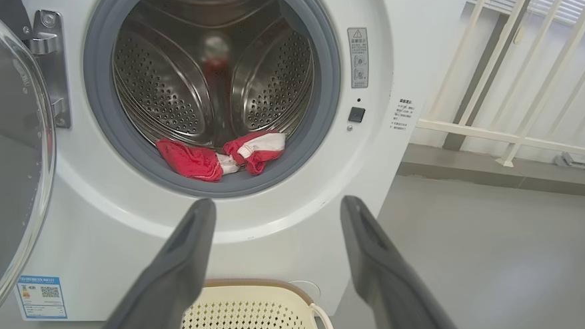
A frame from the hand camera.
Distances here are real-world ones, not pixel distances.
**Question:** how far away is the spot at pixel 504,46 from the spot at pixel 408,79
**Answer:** 1303 millimeters

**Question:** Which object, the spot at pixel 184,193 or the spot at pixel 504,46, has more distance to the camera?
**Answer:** The spot at pixel 504,46

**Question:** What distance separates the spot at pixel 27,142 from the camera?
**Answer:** 260 millimeters

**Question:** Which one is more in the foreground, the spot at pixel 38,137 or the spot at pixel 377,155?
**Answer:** The spot at pixel 38,137

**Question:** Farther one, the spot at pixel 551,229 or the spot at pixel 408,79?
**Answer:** The spot at pixel 551,229

